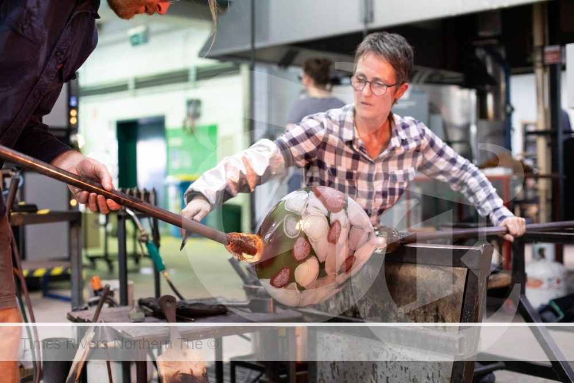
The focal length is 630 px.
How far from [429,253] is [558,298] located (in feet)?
7.63

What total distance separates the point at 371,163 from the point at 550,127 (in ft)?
13.8

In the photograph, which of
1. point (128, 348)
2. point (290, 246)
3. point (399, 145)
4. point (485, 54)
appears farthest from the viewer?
point (485, 54)

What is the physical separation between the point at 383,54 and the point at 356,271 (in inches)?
36.0

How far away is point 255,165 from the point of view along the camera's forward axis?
2.13 meters

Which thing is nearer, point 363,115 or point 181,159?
point 363,115

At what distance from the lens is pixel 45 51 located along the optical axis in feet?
4.54

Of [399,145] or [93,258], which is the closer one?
[399,145]

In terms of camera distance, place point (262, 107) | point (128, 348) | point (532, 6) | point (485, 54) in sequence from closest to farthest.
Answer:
1. point (128, 348)
2. point (532, 6)
3. point (485, 54)
4. point (262, 107)

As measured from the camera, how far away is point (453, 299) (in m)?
1.90

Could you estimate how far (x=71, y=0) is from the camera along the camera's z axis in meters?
1.42

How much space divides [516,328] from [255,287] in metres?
2.40

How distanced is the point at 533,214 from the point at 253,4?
4799 millimetres

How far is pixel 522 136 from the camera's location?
1295 centimetres

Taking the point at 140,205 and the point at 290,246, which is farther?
the point at 290,246

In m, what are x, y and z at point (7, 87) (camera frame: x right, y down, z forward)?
(-0.60, -0.22, 1.34)

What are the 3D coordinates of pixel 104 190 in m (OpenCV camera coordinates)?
(-0.42, 0.00, 1.43)

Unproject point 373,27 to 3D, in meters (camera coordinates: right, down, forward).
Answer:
(0.78, -1.47, 5.66)

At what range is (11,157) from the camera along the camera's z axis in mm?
1246

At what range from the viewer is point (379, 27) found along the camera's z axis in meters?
5.64

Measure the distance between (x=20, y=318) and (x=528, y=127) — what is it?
13.4 m

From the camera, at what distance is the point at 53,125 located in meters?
6.10

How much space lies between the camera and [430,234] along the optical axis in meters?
2.09
